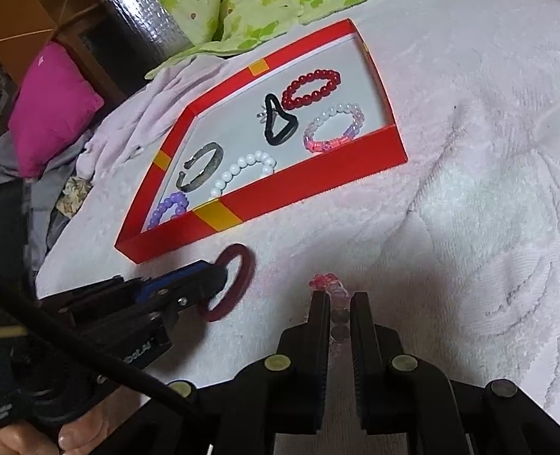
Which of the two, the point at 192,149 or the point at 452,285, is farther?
the point at 192,149

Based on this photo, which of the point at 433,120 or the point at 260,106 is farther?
the point at 260,106

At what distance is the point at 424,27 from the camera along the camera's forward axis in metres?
0.294

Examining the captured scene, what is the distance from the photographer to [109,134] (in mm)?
694

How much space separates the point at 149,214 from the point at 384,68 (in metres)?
0.284

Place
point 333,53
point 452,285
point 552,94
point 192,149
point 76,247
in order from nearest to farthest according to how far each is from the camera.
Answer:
point 452,285 < point 552,94 < point 333,53 < point 192,149 < point 76,247

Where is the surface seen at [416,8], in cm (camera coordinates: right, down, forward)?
(17.9, -31.2, 34.9)

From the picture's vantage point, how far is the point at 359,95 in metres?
0.254

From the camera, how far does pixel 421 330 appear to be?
0.125 m

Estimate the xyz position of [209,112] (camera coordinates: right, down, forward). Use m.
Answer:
(-0.107, -0.165, 0.443)

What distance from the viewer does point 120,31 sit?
0.925 meters

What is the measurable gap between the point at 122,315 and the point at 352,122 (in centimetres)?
20.1

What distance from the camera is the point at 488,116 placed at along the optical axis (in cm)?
17.4

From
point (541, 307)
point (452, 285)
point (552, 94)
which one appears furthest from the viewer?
point (552, 94)

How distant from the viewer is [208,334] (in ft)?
0.636

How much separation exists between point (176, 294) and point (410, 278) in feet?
0.416

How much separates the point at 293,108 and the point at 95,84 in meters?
0.912

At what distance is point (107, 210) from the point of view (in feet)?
1.533

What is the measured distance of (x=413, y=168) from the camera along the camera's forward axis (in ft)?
0.600

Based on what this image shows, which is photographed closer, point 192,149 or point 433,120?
point 433,120

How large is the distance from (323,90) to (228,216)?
147 millimetres

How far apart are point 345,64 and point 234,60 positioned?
401 millimetres

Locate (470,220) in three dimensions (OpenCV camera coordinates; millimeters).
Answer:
(93, -3, 139)
